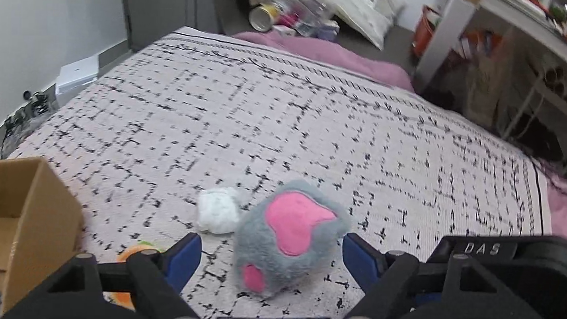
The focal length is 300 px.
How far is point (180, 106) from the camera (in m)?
0.387
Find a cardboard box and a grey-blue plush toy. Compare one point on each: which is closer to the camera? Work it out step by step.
Cardboard box: at (20, 222), depth ≈ 15.6 cm
Grey-blue plush toy: at (292, 232), depth ≈ 20.1 cm
Comparison: 15.6 < 20.1
Closer: cardboard box
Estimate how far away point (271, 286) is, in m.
0.203
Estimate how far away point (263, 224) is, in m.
0.207
